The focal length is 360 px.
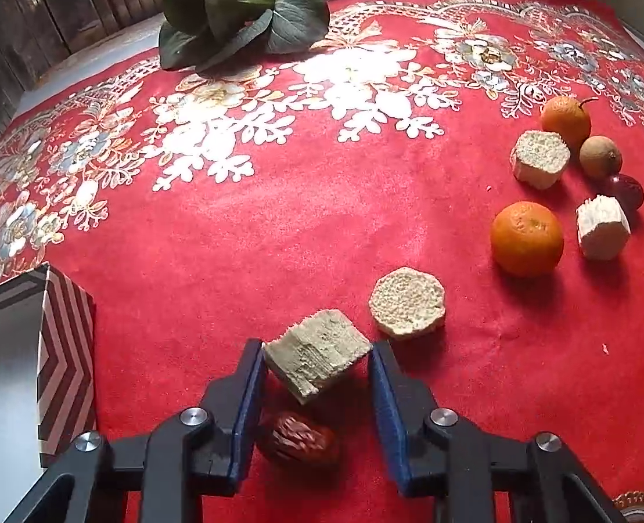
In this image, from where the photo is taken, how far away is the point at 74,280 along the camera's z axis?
0.526 ft

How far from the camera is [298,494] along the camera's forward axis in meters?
0.104

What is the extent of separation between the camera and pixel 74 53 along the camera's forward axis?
0.386 metres

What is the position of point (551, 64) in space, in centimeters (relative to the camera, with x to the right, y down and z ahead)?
(19.3, -16.6, 22.0)

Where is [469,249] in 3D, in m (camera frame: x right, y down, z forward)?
(0.064, -0.005, 0.146)

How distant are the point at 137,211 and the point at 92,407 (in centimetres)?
10.7

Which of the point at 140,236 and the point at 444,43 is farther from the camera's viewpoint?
the point at 444,43

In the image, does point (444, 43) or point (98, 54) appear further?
point (98, 54)

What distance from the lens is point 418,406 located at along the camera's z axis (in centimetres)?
8.4

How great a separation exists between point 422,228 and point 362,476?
10.5 cm

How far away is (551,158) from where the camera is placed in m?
0.148

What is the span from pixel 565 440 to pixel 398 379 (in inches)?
3.10

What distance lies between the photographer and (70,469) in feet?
0.173

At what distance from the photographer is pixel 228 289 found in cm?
14.8

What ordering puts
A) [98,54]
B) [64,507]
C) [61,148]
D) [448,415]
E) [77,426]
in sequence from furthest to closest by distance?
[98,54], [61,148], [77,426], [448,415], [64,507]

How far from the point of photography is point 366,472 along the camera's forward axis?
10.6 cm

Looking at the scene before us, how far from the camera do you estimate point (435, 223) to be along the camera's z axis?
0.154m

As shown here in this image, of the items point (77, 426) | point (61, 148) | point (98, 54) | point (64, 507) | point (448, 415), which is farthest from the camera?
point (98, 54)

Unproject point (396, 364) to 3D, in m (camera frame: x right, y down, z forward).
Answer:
(0.022, 0.030, 0.101)

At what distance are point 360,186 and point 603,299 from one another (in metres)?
0.129

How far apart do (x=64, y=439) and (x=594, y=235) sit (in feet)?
0.758

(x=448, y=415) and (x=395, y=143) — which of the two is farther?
(x=395, y=143)

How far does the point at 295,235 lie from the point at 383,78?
5.28 inches
